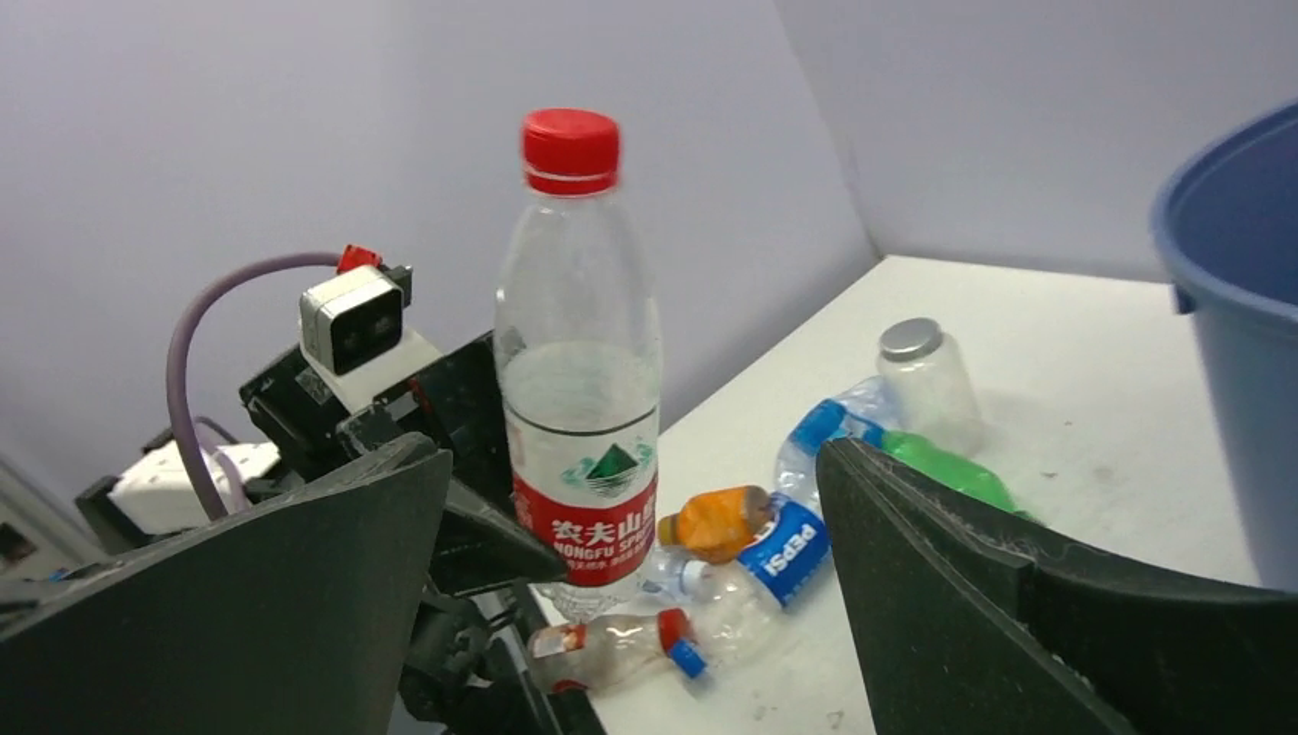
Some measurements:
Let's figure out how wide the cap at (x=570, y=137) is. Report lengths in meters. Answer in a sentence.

To fit around the cap at (x=570, y=137), the fingers should spread 0.032 m.

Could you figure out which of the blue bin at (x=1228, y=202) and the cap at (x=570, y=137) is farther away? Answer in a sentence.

When the blue bin at (x=1228, y=202) and the cap at (x=570, y=137) are compared by camera distance, the farther is the blue bin.

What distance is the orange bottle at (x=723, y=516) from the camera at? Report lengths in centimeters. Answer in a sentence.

The range from the camera to the orange bottle at (x=723, y=516) is 63.0 cm.

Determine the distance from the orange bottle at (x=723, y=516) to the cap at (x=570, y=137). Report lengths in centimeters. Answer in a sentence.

A straight line from the orange bottle at (x=723, y=516) to the cap at (x=570, y=137) would be 47.7 cm long.

